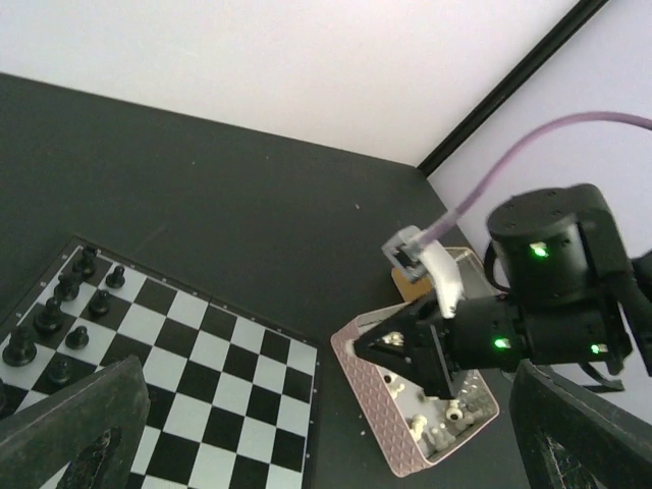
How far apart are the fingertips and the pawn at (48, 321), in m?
0.295 m
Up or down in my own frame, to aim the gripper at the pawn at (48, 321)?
down
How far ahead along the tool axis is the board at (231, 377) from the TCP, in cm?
20.5 cm
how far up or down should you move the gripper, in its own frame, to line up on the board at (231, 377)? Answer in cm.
down 19.5 cm
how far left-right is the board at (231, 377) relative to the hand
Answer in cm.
left 9.2 cm
